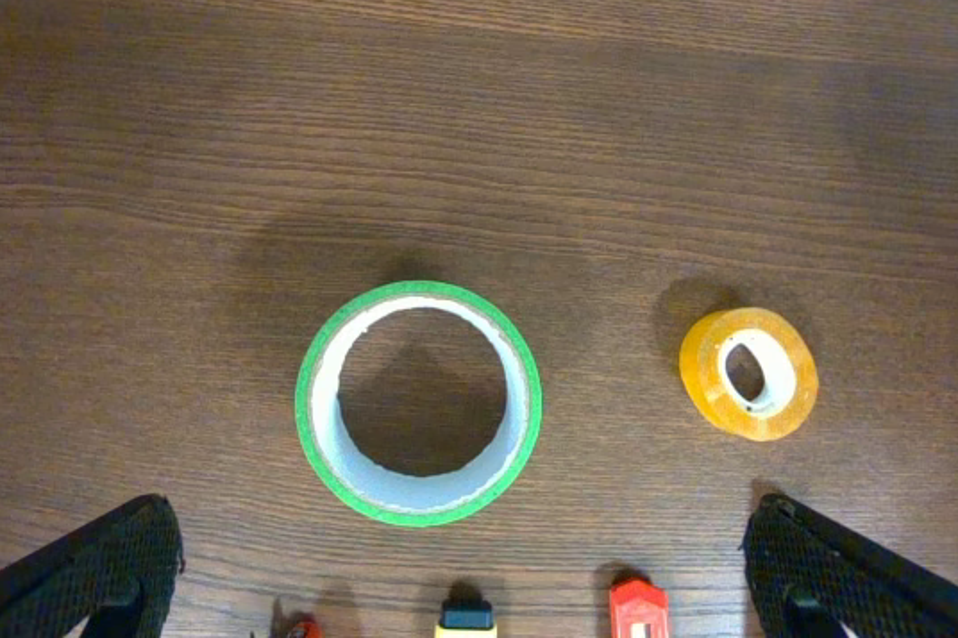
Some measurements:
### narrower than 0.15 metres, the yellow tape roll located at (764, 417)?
Yes.

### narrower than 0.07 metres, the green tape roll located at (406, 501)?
No.

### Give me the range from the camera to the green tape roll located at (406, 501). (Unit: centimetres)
The camera sees the green tape roll located at (406, 501) at a depth of 21.6 centimetres.

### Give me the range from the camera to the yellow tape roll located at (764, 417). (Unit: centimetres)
From the viewpoint of this photo, the yellow tape roll located at (764, 417) is 25.0 centimetres away.

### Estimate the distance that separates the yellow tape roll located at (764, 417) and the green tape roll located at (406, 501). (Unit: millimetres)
The distance separating the yellow tape roll located at (764, 417) and the green tape roll located at (406, 501) is roughly 157 millimetres.

